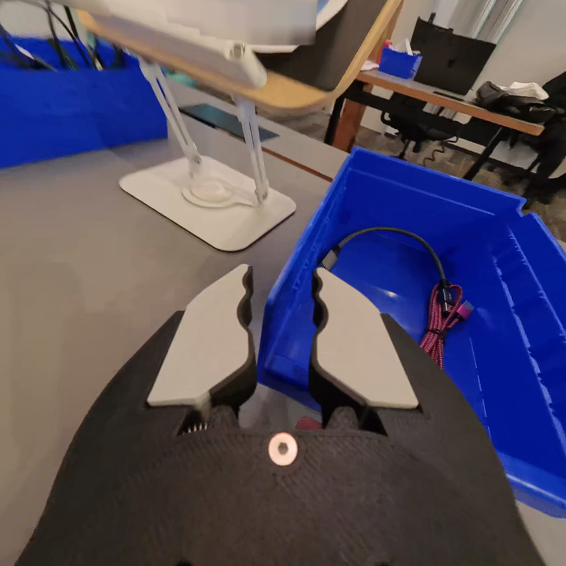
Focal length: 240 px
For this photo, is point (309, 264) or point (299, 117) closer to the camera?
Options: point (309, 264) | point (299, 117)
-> point (309, 264)
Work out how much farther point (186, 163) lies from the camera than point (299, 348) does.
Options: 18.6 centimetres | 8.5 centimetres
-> 18.6 centimetres
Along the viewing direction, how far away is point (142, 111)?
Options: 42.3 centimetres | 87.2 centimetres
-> 42.3 centimetres
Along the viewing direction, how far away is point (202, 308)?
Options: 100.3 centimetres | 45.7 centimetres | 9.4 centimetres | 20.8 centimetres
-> 9.4 centimetres
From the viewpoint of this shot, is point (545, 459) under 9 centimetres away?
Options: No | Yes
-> No
